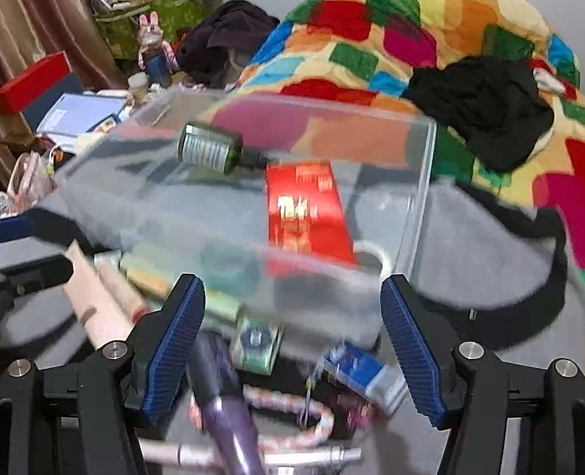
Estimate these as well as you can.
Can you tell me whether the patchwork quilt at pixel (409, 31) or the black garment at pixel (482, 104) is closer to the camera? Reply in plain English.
The black garment is nearer.
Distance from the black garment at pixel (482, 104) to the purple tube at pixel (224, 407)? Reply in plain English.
That's roughly 63.5 centimetres.
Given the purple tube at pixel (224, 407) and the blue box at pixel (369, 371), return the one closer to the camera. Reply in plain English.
The purple tube, it seems.
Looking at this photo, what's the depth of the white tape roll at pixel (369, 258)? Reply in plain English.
The camera is 22.2 centimetres from the white tape roll at pixel (369, 258).
